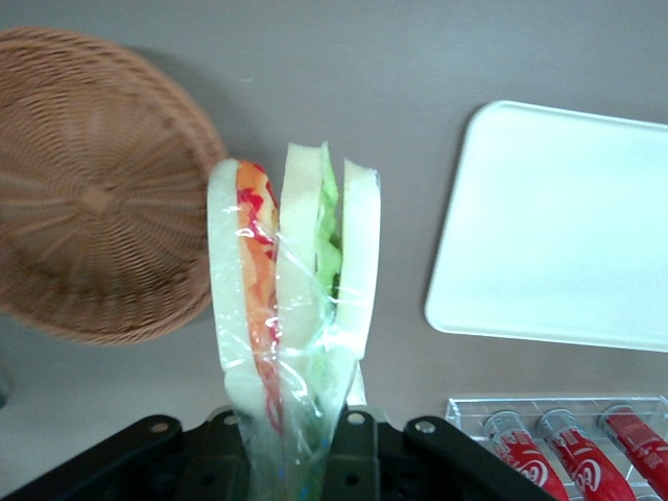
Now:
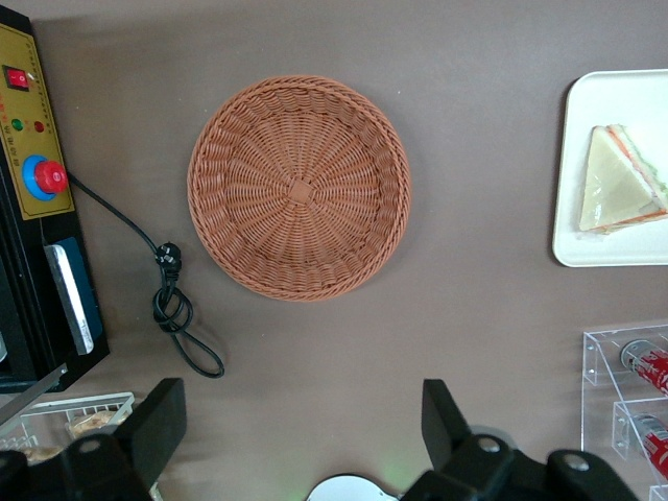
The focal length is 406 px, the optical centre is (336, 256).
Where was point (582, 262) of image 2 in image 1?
[458, 327]
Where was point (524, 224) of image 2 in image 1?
[396, 275]
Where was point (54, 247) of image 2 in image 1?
out of view
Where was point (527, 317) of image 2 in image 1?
[387, 378]
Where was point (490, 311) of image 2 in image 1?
hidden
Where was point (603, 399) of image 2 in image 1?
hidden
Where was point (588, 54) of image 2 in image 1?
[503, 74]
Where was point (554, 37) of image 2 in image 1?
[465, 41]
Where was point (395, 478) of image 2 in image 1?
out of view
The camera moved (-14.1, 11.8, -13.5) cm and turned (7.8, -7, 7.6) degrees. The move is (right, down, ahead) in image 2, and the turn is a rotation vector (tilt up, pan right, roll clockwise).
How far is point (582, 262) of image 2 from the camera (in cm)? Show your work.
Match in image 1: (458, 327)
Lens distortion: small
Corrected for the turn = (458, 327) rotated by (-7.8, 7, -7.6) degrees = (532, 369)
Shift in y = 369 - 262 = 107 px
Pixels from centre = 369 - 256 = 113 px
Depth = (focal length · move down - pixels from centre · move ahead) / shift = (406 · 11.8 - 113 · (-13.5)) / 107 = (4790.8 - (-1525.5)) / 107 = 6316.3 / 107 = 59.0 cm
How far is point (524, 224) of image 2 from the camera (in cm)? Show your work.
Match in image 1: (396, 275)
Lens distortion: small
Corrected for the turn = (396, 275) rotated by (-7.8, 7, -7.6) degrees = (455, 320)
Shift in y = 320 - 224 = 96 px
Pixels from centre = 320 - 256 = 64 px
Depth = (focal length · move down - pixels from centre · move ahead) / shift = (406 · 11.8 - 64 · (-13.5)) / 96 = (4790.8 - (-864)) / 96 = 5654.8 / 96 = 58.9 cm
